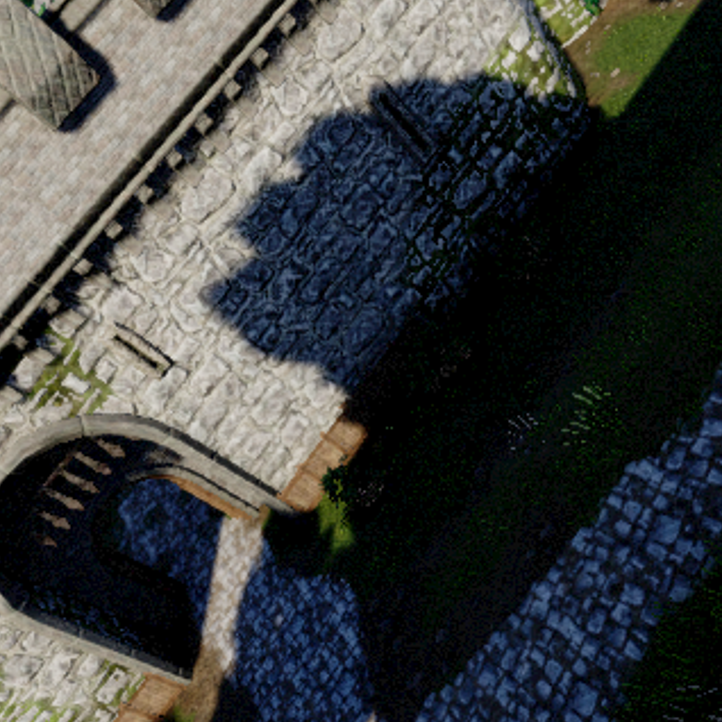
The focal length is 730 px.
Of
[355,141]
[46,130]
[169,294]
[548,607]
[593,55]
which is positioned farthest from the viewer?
[593,55]

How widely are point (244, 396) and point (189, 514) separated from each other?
7958 millimetres

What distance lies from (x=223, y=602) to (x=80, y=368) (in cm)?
746

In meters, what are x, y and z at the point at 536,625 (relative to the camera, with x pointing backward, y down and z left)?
(-11.34, 4.39, -2.91)

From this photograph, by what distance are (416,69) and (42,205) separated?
30.8 ft

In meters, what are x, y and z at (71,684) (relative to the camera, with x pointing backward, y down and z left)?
(-18.05, 7.73, 6.67)

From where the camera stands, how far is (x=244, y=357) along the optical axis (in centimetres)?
1859

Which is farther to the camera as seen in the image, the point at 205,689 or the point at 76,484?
the point at 76,484

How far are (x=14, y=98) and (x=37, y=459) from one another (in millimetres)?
7425

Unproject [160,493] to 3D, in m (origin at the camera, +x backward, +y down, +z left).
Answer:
(-27.09, 4.84, 6.85)

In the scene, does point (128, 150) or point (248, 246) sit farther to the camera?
point (248, 246)

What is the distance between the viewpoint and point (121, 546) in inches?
1046

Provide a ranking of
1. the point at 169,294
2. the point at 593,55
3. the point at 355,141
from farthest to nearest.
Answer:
the point at 593,55, the point at 355,141, the point at 169,294

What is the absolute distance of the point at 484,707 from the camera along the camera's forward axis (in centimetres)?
1147

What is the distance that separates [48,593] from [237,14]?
14.4 meters

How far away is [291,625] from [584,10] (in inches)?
897

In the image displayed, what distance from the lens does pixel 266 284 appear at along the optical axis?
1858 centimetres

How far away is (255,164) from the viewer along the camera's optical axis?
59.3ft

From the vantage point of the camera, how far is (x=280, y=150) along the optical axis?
18.3 m

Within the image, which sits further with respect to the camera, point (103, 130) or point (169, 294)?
point (169, 294)

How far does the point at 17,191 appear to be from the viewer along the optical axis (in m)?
15.8

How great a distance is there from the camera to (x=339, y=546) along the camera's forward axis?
1797 cm

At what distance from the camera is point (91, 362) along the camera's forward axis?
17.2 metres
